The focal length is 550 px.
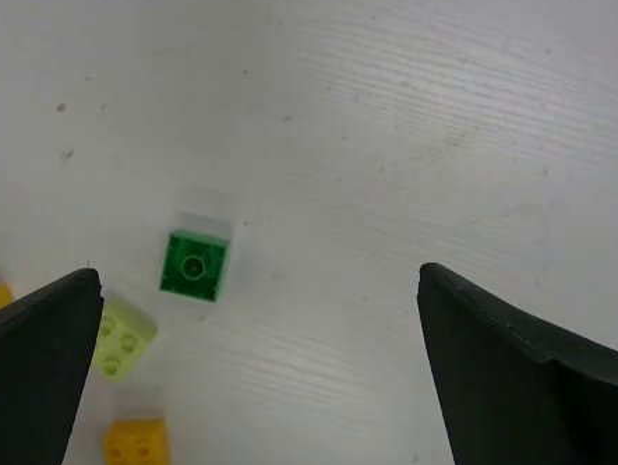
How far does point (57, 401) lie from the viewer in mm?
120

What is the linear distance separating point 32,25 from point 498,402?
31.0 centimetres

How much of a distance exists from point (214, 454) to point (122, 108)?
0.683 feet

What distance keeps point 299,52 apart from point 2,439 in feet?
0.822

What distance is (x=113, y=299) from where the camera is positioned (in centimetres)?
31.4

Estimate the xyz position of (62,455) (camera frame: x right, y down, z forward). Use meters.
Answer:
(-0.056, 0.051, 0.123)

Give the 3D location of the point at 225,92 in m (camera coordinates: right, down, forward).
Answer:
(-0.047, -0.078, 0.303)

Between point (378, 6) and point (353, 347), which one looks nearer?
point (378, 6)

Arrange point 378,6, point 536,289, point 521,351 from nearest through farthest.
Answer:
point 521,351 < point 378,6 < point 536,289

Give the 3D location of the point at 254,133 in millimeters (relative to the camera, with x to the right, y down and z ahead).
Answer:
(-31, -55, 306)

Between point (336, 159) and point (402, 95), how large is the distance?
5.0cm

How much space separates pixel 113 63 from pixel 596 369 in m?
0.289

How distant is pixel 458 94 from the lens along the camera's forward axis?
305 millimetres

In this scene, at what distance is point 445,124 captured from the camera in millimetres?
307

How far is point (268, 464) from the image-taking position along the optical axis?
12.94 inches

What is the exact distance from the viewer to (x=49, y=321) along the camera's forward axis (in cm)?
11.5

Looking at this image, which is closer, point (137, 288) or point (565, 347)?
point (565, 347)

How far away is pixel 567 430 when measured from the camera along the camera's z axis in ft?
0.249

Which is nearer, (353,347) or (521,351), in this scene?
(521,351)

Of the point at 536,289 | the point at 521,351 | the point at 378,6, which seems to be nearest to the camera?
the point at 521,351

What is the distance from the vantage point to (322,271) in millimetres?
316

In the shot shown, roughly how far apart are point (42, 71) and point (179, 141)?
88 millimetres

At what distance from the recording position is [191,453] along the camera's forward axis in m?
0.327
